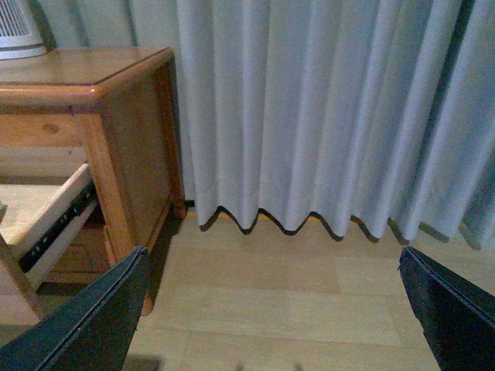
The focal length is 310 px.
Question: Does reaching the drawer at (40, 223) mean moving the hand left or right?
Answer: Left.

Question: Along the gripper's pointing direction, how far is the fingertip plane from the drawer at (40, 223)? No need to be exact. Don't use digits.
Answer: Twenty-four centimetres.

